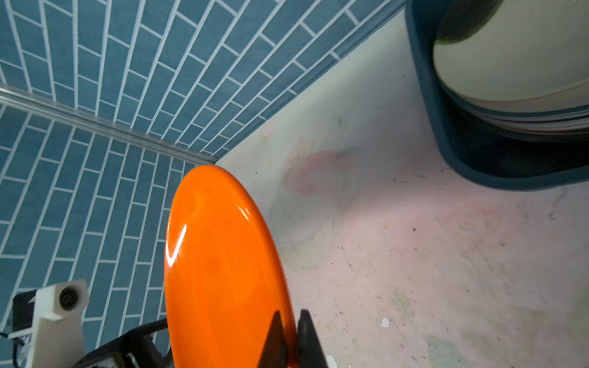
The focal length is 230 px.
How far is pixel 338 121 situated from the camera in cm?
39.3

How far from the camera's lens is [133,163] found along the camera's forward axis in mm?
671

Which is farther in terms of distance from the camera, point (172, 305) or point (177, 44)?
point (177, 44)

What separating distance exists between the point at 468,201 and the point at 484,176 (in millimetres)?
77

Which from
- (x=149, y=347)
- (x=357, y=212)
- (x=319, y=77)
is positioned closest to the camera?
(x=149, y=347)

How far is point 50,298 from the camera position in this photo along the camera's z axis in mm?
187

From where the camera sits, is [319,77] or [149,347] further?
[319,77]

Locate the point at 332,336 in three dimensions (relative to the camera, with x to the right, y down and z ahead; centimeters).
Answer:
(5.2, 19.6, 30.4)

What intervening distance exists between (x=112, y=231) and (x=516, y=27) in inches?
32.51

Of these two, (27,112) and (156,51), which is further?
(27,112)

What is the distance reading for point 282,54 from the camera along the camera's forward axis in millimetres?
450

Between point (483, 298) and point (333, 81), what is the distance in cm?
36.5

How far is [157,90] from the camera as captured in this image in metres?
0.53

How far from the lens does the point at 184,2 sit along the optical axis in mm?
365

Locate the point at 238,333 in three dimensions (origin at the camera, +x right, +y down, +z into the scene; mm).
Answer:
(-32, 82, 128)

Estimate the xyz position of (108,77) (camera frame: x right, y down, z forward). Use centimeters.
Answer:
(-41.0, -21.8, 49.6)

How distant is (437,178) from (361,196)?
0.10m

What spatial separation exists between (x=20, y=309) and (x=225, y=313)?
194 millimetres

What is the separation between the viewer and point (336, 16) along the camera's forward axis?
1.274ft

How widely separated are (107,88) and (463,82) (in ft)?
2.22

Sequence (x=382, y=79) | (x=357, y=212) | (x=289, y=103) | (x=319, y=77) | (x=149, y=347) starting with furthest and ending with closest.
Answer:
1. (x=289, y=103)
2. (x=319, y=77)
3. (x=382, y=79)
4. (x=357, y=212)
5. (x=149, y=347)

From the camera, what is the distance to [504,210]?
211mm

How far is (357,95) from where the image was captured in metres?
0.38
